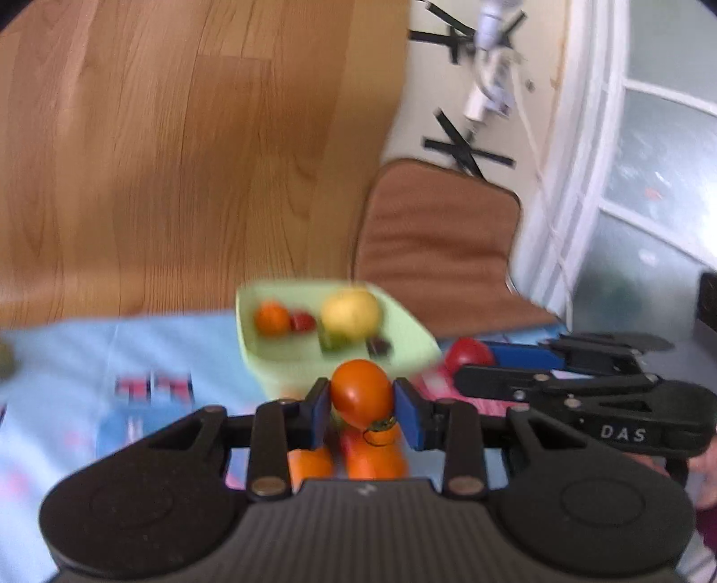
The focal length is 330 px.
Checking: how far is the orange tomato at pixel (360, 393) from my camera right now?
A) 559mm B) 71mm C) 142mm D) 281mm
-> C
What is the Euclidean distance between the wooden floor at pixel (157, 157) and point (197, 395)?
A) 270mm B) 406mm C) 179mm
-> A
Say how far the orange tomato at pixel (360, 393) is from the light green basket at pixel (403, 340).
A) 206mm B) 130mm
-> A
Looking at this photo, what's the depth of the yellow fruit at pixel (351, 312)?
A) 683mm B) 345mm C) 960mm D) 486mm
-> B
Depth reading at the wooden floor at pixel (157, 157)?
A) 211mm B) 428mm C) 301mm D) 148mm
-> C
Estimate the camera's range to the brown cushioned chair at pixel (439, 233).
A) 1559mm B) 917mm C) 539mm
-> C
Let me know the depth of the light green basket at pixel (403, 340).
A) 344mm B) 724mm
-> A
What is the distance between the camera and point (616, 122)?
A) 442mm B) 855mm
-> A
